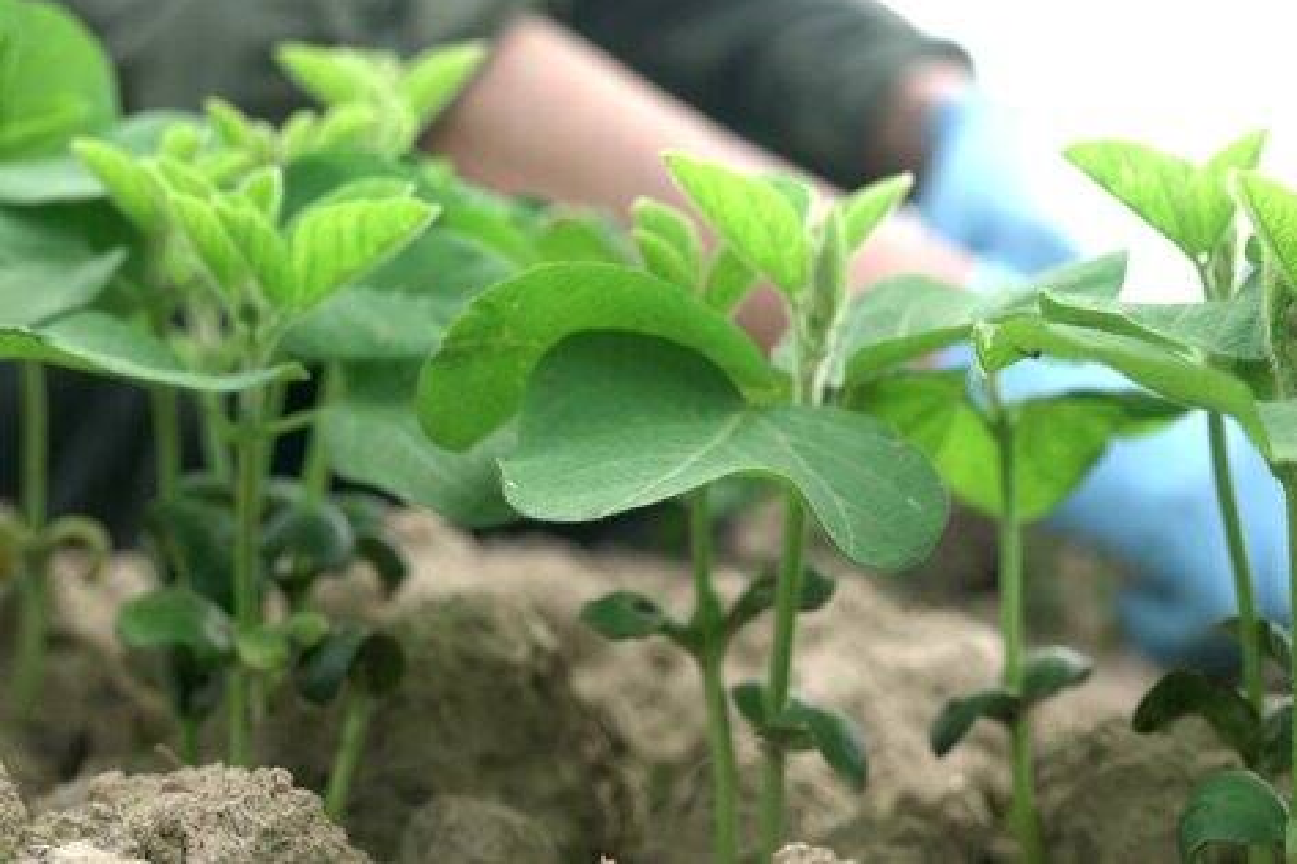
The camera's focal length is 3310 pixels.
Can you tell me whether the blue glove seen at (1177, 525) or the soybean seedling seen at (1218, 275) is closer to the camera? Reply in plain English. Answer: The soybean seedling.
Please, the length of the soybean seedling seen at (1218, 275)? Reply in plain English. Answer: About 10.5 cm, I think.
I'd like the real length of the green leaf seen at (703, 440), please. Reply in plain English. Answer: It's 7.0 cm long.
